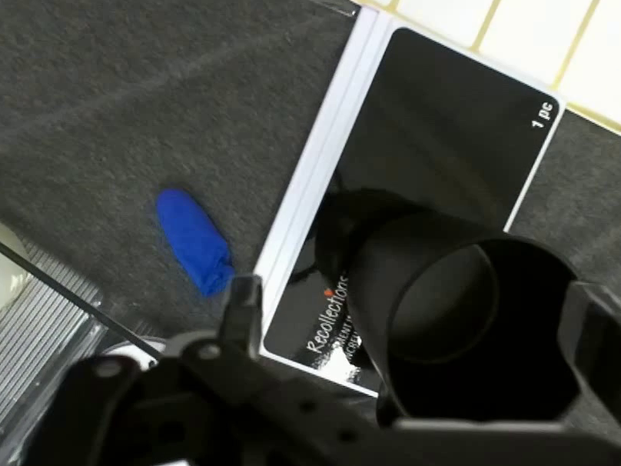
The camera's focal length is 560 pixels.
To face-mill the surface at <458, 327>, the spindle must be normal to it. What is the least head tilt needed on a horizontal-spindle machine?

66°.

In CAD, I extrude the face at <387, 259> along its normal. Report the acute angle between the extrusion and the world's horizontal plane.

0°.

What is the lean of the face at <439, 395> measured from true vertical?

3°.

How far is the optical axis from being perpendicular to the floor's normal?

79°.

